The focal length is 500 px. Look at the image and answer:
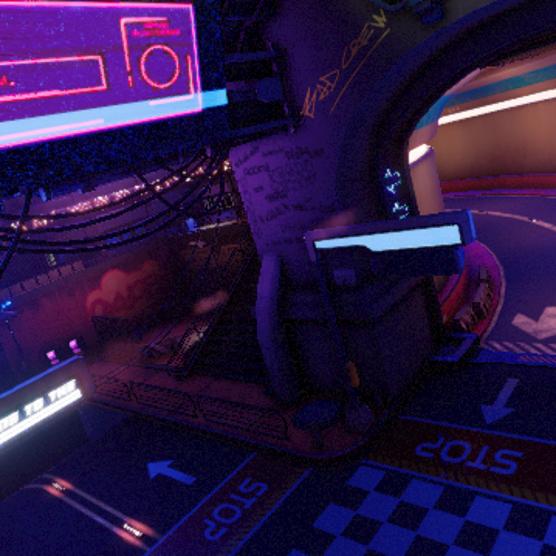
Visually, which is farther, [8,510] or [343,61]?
[8,510]

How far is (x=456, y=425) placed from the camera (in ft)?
55.0

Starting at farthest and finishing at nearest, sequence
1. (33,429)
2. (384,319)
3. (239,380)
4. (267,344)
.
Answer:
1. (239,380)
2. (267,344)
3. (384,319)
4. (33,429)

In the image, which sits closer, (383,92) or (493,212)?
(383,92)

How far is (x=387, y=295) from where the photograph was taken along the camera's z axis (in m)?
18.3

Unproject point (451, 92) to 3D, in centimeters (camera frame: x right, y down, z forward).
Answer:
(811, -875, 2335)

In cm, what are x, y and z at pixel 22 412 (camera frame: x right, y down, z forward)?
(-473, 248, 905)

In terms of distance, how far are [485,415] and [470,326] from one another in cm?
646

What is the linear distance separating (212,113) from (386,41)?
18.0ft

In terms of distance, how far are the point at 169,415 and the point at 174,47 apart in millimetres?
16226

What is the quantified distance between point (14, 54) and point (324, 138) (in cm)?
1002

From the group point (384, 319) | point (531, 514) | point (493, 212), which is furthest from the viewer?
point (493, 212)

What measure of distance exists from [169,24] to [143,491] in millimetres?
15364

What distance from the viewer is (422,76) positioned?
16581 mm

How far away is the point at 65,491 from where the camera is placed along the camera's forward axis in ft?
63.6

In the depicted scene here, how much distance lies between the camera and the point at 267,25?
16546mm

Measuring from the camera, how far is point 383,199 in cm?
1916

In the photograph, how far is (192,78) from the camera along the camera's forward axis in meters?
12.8

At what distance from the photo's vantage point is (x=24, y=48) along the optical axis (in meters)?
9.41

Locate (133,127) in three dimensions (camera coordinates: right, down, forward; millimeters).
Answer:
(-3487, -3638, 11794)

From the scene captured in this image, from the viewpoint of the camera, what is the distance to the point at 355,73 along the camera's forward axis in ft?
50.1

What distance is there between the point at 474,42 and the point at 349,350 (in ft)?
36.7
